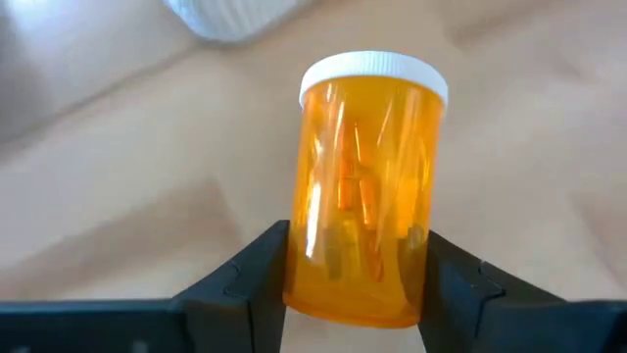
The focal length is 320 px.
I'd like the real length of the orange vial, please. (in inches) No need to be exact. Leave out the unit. 3
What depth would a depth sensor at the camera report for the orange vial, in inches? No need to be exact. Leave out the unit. 3
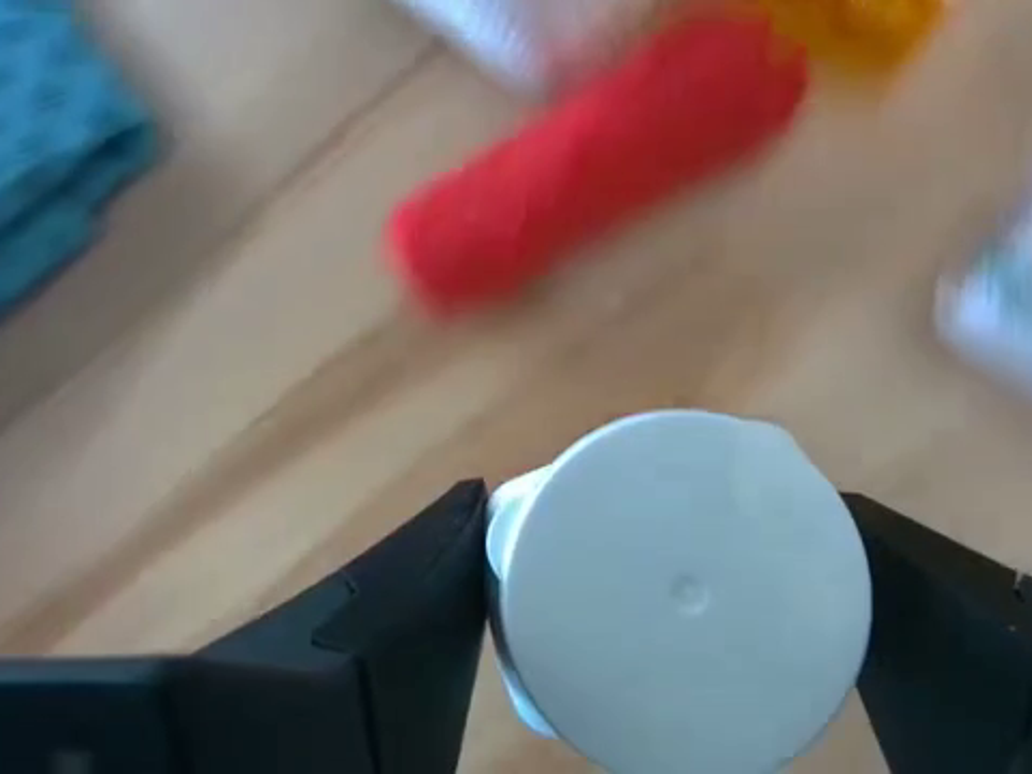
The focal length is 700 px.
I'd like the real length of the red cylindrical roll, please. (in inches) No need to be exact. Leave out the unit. 5
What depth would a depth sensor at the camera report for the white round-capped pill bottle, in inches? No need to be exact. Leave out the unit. 3
